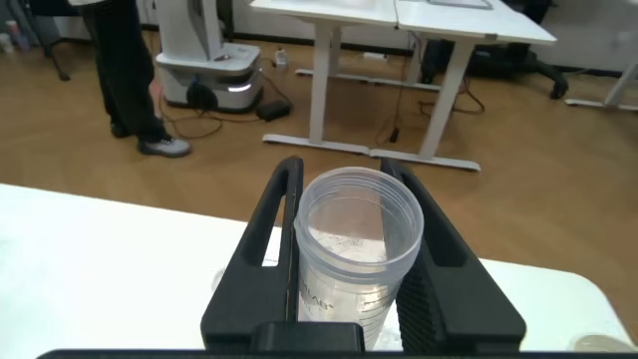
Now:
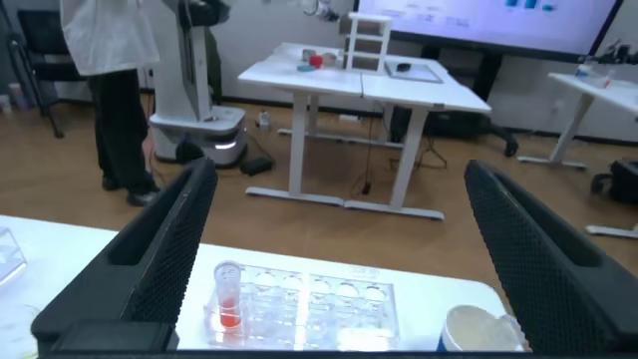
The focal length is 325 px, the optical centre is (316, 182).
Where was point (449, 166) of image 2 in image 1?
[486, 110]
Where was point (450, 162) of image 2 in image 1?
[487, 105]
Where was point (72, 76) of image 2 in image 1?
[65, 9]
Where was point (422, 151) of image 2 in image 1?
[457, 93]
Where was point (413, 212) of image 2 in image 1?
[445, 163]
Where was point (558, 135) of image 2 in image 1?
[618, 74]
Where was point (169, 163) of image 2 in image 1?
[181, 107]
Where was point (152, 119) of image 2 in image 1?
[158, 58]
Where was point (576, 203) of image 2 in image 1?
[633, 154]
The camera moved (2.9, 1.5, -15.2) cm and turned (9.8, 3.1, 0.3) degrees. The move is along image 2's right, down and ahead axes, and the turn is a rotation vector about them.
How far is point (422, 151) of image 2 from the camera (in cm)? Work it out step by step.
Same point in image 1: (457, 93)
Lens distortion: small
Without the rotation = (457, 93) rotated by (-9.8, -3.1, -0.3) degrees = (432, 151)
Parallax in x = 432 - 422 = 10 px
Pixels from centre = 432 - 316 = 116 px
Depth = (focal length × move right - pixels from centre × move ahead) / parallax = (325 × 2.9 - 116 × (-15.2)) / 10 = (942.5 - (-1763.2)) / 10 = 2705.7 / 10 = 270.6 cm
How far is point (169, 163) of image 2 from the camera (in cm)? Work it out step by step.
Same point in image 1: (181, 107)
Lens distortion: small
Without the rotation = (181, 107) rotated by (-9.8, -3.1, -0.3) degrees = (163, 164)
Parallax in x = 163 - 169 = -6 px, too small to triangulate
Depth ≈ 221.4 cm
